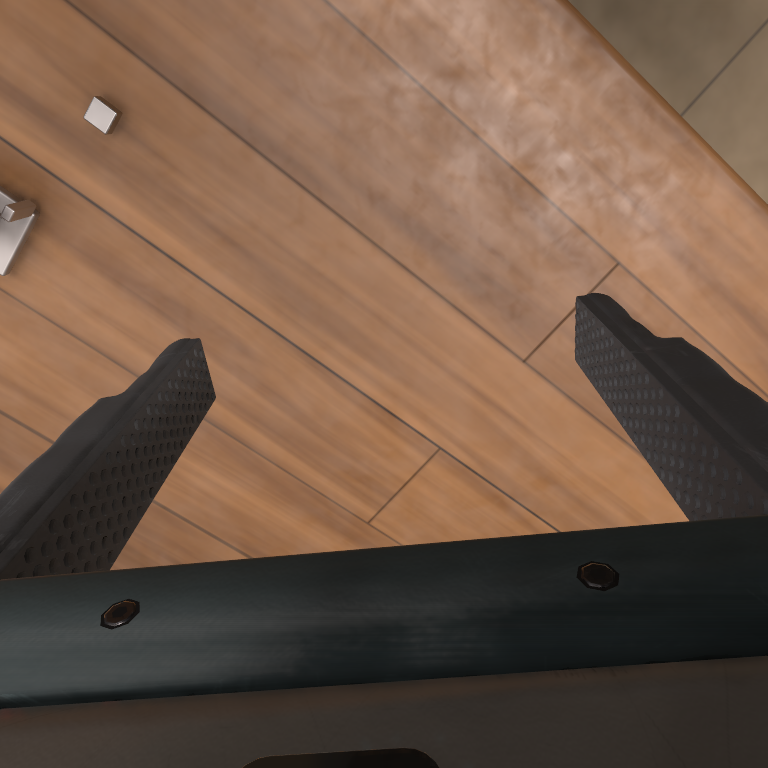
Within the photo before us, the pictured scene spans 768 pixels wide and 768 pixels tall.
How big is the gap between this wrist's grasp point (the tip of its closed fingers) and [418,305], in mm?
423

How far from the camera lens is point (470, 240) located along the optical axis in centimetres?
59.4

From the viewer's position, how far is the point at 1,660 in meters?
0.07

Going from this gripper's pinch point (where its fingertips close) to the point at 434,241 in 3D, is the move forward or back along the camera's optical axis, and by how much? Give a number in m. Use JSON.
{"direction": "forward", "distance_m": 0.387}

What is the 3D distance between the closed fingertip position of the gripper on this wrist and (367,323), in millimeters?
428

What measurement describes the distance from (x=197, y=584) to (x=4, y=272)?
0.66 meters

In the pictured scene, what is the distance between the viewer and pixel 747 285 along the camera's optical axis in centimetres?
60.9

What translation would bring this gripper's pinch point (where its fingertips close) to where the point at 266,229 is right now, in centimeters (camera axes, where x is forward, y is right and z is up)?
(38.5, -11.9, 14.2)

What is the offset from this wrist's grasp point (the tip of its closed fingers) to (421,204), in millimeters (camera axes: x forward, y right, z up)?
(372, 35, 163)

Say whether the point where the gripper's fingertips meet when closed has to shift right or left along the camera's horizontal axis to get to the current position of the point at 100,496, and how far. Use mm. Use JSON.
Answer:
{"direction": "left", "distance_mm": 66}

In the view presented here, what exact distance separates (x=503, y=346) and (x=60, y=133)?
19.03 inches

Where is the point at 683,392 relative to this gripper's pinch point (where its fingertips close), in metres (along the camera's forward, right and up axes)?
(-0.078, 0.064, -0.014)

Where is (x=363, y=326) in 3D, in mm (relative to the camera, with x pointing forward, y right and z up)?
(634, -22, 62)

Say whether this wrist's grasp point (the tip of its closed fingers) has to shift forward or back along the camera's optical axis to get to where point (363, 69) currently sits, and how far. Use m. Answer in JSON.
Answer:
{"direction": "forward", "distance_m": 0.324}

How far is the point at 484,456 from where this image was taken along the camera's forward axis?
0.70 m

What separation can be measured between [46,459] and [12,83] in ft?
1.85

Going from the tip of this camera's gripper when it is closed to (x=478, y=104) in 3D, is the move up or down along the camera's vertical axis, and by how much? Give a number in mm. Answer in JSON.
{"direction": "up", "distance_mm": 244}

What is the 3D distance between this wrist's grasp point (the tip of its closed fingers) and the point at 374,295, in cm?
41.9

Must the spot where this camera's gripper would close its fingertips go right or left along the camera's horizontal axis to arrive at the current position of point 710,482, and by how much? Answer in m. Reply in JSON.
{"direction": "right", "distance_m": 0.062}

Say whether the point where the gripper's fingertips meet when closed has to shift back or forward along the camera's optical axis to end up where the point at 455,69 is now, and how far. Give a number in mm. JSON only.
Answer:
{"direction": "forward", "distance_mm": 322}
